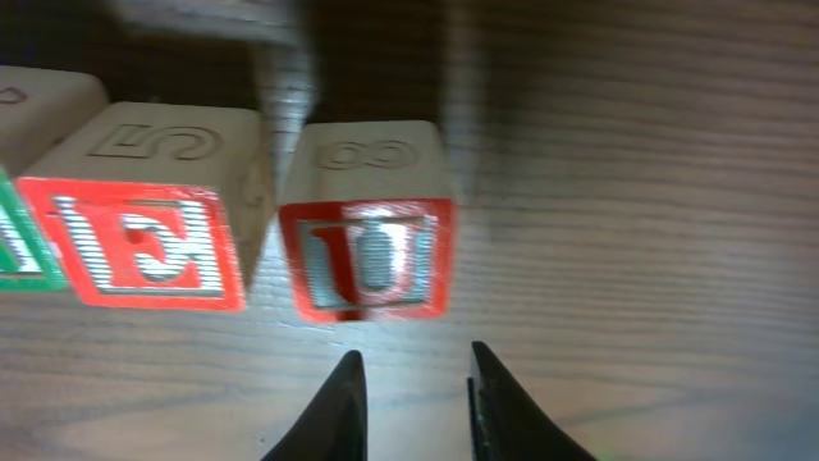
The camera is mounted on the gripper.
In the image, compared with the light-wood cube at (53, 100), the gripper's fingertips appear lower.
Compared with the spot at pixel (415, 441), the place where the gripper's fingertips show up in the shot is higher.
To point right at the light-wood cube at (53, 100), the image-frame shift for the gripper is up.
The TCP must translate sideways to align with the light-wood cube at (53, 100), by 6.2 cm left.
